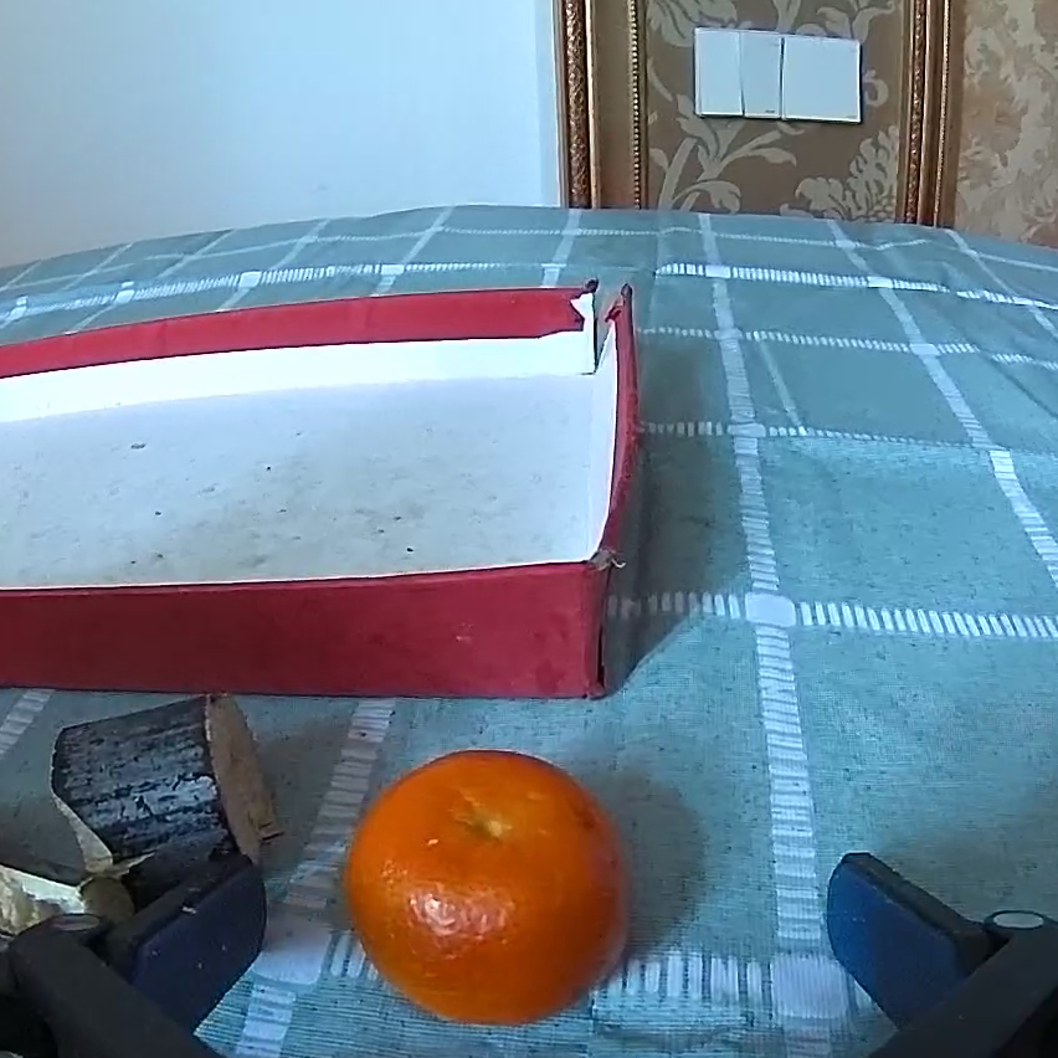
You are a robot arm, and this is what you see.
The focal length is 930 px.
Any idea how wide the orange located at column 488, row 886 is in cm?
Roughly 4.2 cm.
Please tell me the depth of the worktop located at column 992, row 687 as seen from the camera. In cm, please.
Its depth is about 20.0 cm.
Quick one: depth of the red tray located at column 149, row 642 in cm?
The camera is 19.4 cm from the red tray located at column 149, row 642.
